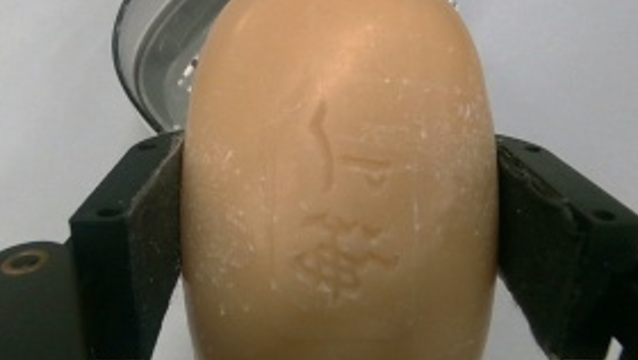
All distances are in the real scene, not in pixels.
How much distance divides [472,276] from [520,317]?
133mm

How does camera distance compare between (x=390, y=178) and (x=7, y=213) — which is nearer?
(x=390, y=178)

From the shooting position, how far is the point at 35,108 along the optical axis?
209mm

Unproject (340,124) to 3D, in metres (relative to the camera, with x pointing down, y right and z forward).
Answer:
(-0.009, 0.003, 0.080)

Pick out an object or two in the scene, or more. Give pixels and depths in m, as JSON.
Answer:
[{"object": "tan soap bar", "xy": [338, 208], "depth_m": 0.078}]

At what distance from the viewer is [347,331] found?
0.078 meters

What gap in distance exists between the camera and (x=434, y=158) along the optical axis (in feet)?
0.273

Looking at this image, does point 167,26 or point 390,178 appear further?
point 167,26

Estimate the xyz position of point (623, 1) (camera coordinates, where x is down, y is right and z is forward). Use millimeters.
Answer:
(-81, 137, 225)

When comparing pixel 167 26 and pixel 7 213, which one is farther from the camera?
pixel 7 213

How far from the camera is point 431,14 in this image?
0.093 metres

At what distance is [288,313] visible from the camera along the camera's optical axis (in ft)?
0.254

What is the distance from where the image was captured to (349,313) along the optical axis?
7.8 centimetres

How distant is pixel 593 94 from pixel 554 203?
0.543 feet

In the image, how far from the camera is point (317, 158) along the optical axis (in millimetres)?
79

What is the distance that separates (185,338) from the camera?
0.196 metres

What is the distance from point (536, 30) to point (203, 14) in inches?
5.71

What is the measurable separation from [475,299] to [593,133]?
162 millimetres
